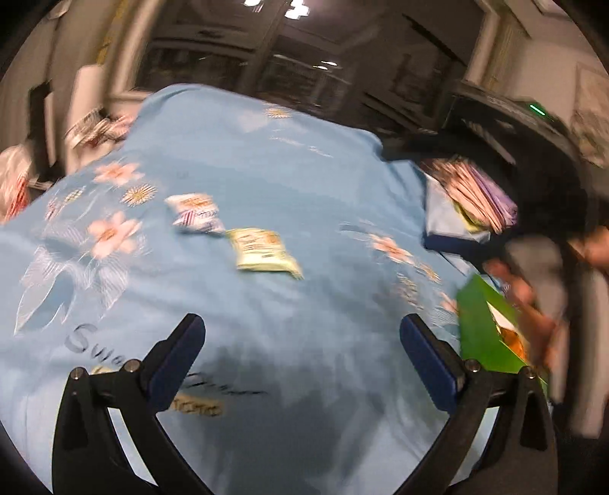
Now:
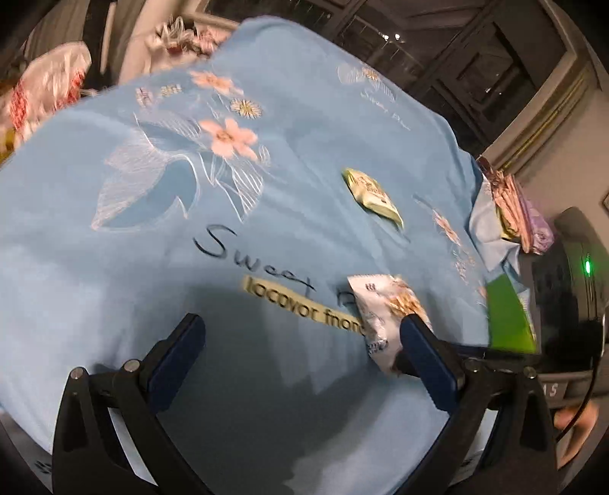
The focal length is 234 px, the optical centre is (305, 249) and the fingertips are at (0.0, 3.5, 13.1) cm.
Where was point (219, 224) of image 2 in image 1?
[87, 323]
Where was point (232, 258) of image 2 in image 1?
[91, 352]
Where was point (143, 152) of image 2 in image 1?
[44, 268]
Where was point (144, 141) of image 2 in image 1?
[46, 257]
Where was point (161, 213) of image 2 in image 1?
[51, 318]
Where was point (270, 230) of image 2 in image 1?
[125, 322]
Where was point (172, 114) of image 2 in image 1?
[69, 223]
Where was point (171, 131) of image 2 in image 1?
[63, 243]
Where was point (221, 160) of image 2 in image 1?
[96, 262]
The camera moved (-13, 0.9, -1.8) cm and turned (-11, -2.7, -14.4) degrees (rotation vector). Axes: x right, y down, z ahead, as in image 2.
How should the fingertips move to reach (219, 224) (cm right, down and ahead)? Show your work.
Match in image 1: (87, 323)
Lens distortion: too large to triangulate
Estimated depth ≈ 15.8 cm
Right of the camera ≈ -6.1 cm
Down from the camera ≈ -1.8 cm
From the fingertips = (right, down, depth) − fingertips = (-6.1, -1.8, 15.8) − (0.0, 3.5, 13.1) = (-6.1, -5.3, 2.7) cm
If I closed now, would that point be between the fingertips? no
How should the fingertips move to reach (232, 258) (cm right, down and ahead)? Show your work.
Match in image 1: (91, 352)
Lens distortion: too large to triangulate
Estimated depth ≈ 14.7 cm
Right of the camera = (x − centre x) × depth / focal length = (232 − 305) × 14.7 / 234 = -4.6 cm
Down from the camera = (y − centre y) × depth / focal length = (258 − 249) × 14.7 / 234 = 0.6 cm
From the fingertips = (right, down, depth) − fingertips = (-4.6, 0.6, 14.7) − (0.0, 3.5, 13.1) = (-4.6, -2.9, 1.6) cm
If I closed now, would that point be between the fingertips? no
